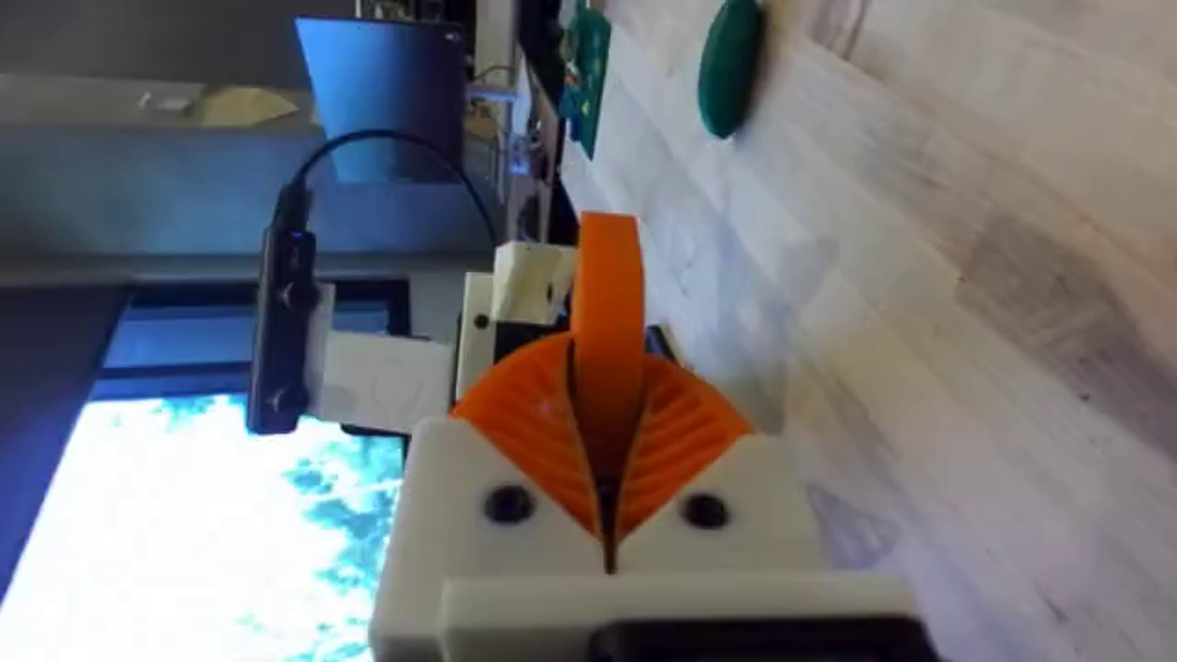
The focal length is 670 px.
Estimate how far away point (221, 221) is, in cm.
285.0
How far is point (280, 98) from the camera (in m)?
2.567
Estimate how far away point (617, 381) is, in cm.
17.6
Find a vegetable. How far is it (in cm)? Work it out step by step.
Location: (731, 65)
Edges: (702, 61), (756, 73)
Size in the image = sqrt((756 - 702)^2 + (73 - 61)^2) = 55 px
Real size ≈ 3.5 cm
Distance from the camera = focal length * real size / size in the image = 670 * 3.5 / 55 = 42.6 cm
